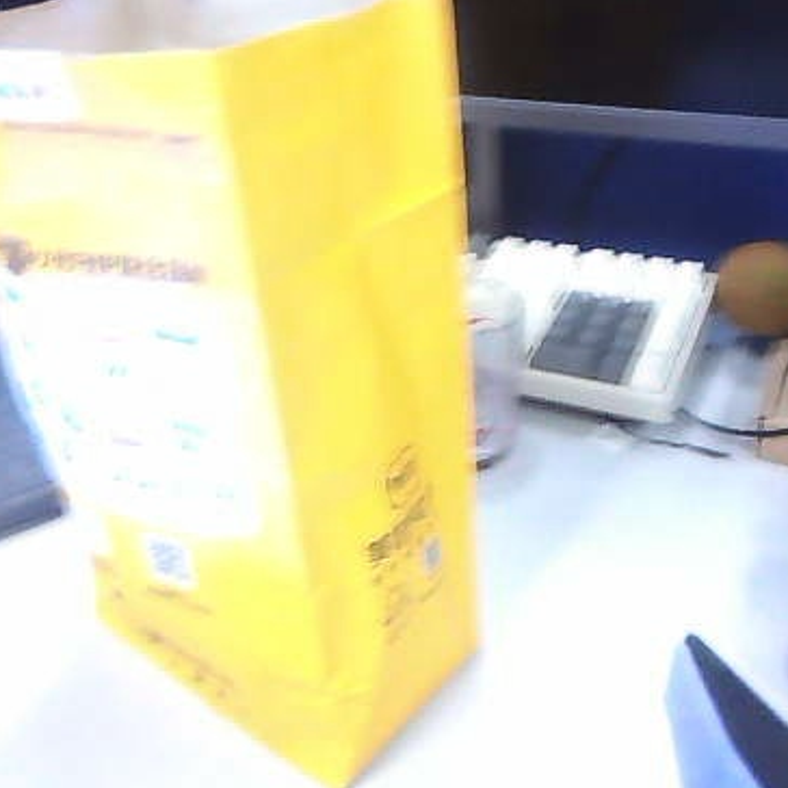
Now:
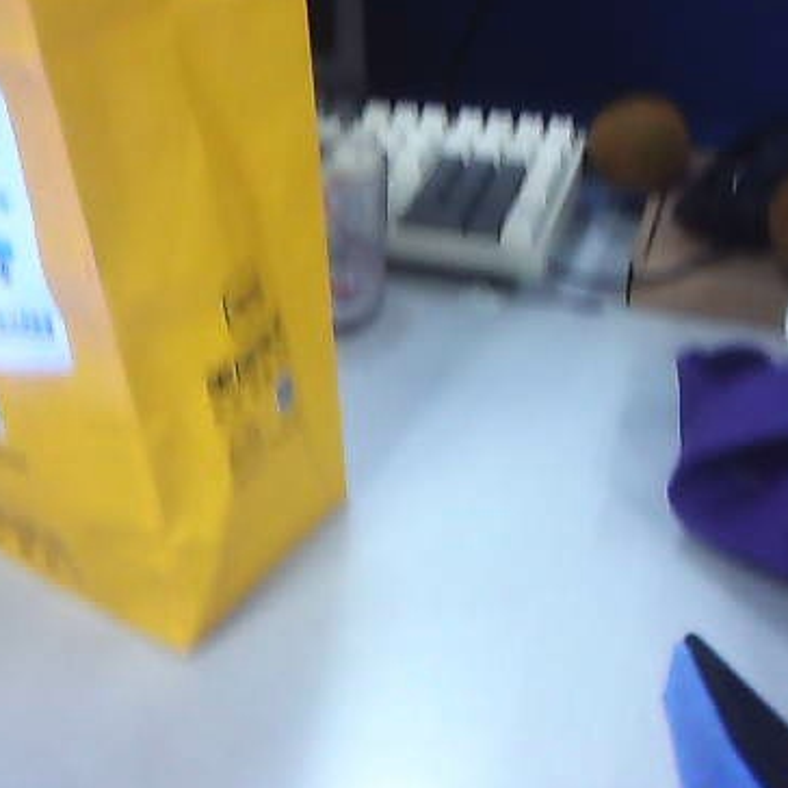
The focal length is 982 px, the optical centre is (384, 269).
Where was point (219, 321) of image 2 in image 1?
[380, 495]
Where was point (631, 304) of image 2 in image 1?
[759, 452]
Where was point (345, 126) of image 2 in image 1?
[480, 263]
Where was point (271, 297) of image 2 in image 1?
[423, 471]
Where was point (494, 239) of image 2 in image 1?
[623, 381]
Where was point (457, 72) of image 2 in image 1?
[588, 209]
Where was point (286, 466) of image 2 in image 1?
[430, 618]
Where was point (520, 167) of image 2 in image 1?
[649, 310]
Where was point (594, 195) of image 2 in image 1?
[721, 337]
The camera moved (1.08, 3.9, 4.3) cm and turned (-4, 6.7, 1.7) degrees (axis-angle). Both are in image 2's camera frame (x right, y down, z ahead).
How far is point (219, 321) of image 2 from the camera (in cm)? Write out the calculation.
Same point in image 1: (380, 495)
Lens distortion: small
With the camera's turn undone = (380, 495) rotated by (4, -6.7, -1.7) degrees = (271, 427)
Shift in y = 427 - 321 = 106 px
Pixels from centre = 427 - 269 = 158 px
Depth = (focal length * move down - pixels from centre * move ahead) / shift = (982 * 3.9 - 158 * 4.3) / 106 = (3829.8 - 679.4) / 106 = 3150.4 / 106 = 29.7 cm
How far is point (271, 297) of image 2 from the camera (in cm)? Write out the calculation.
Same point in image 1: (423, 471)
Lens distortion: small
With the camera's turn undone = (423, 471) rotated by (4, -6.7, -1.7) degrees = (313, 401)
Shift in y = 401 - 297 = 104 px
Pixels from centre = 401 - 269 = 132 px
Depth = (focal length * move down - pixels from centre * move ahead) / shift = (982 * 3.9 - 132 * 4.3) / 104 = (3829.8 - 567.6) / 104 = 3262.2 / 104 = 31.4 cm
